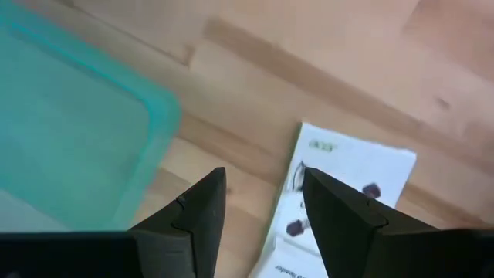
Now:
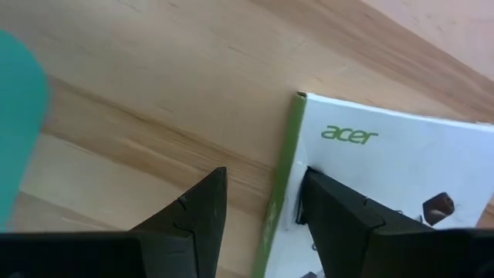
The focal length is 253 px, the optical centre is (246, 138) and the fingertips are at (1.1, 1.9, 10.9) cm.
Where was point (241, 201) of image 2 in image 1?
[265, 175]
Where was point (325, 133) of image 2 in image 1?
[310, 144]
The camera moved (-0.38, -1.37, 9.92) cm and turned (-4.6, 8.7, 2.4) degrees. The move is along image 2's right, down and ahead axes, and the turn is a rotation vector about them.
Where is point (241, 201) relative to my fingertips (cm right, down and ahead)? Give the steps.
Same point in image 1: (265, 175)
Lens distortion: small
Without the rotation = (265, 175) rotated by (4.6, -8.7, -2.4) degrees = (228, 154)
Shift in y = 154 - 201 = -47 px
Pixels from centre = 154 - 138 = 16 px
Depth = (focal length * move down - pixels from centre * move ahead) / shift = (253 * (-1.37) - 16 * 9.92) / (-47) = (-346.61 - 158.72) / (-47) = -505.33 / (-47) = 10.8 cm
Right of the camera = (x - centre x) * depth / focal length = (241 - 246) * 10.8 / 253 = -0.2 cm
Down from the camera = (y - centre y) * depth / focal length = (201 - 138) * 10.8 / 253 = 2.7 cm
From the fingertips = (right, down, depth) - fingertips = (-0.2, 2.7, 10.8) - (1.1, 1.9, 10.9) = (-1.3, 0.8, -0.1) cm
Is that point where the fingertips would close? yes
